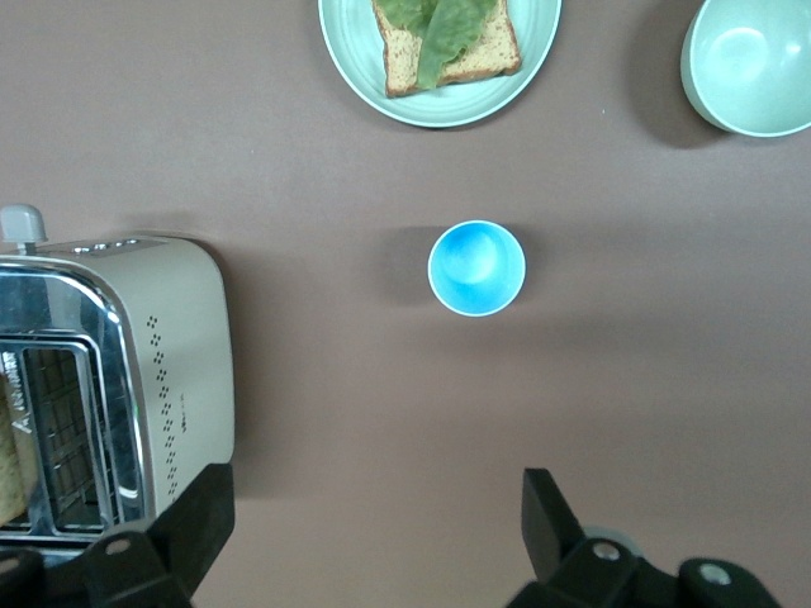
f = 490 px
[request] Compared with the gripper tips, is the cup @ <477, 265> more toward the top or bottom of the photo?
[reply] top
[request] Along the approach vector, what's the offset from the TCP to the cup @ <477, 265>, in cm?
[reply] about 31.4 cm
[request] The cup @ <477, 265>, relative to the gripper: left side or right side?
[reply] right
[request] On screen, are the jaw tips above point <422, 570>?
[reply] yes
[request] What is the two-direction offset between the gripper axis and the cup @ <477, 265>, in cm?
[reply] right by 7.4 cm; up by 7.7 cm
